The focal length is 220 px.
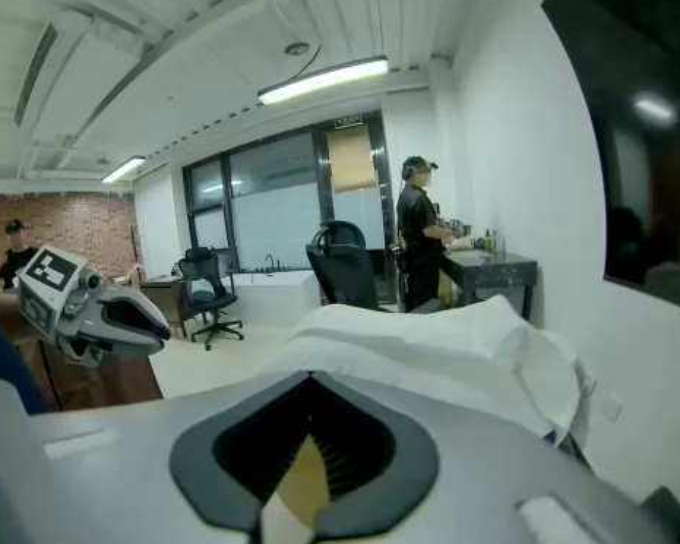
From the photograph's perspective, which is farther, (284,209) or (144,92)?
(284,209)

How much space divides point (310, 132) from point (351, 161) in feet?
2.417

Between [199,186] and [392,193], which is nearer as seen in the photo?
[392,193]

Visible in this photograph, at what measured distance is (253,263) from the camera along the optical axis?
3.365m

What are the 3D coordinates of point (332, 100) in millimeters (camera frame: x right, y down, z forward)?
(-41, -2145, 2335)

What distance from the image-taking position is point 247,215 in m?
3.234

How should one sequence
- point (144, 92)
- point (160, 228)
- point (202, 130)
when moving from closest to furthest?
point (144, 92) → point (202, 130) → point (160, 228)

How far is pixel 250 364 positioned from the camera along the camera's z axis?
1844mm

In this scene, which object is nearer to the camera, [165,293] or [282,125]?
[165,293]

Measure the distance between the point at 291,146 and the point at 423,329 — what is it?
326.8cm

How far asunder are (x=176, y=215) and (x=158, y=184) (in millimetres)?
774

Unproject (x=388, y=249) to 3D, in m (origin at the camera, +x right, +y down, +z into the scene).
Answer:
(0.659, -0.306, 2.990)

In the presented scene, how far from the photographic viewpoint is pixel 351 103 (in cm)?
241.0

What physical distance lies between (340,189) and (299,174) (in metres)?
0.643

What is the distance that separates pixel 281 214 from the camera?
3.124m

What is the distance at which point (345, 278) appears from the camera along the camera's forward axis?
3.513ft

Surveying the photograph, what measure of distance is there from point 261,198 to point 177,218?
1623 millimetres

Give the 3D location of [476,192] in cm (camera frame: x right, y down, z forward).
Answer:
(135.6, -76.7, 196.4)

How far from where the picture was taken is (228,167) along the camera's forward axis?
3.132 metres

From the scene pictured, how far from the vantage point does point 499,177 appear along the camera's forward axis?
1.492 metres

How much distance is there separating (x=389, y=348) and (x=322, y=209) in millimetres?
2812

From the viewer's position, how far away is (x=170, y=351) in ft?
6.478

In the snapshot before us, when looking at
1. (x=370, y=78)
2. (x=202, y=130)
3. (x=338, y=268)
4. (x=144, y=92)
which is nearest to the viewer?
(x=338, y=268)
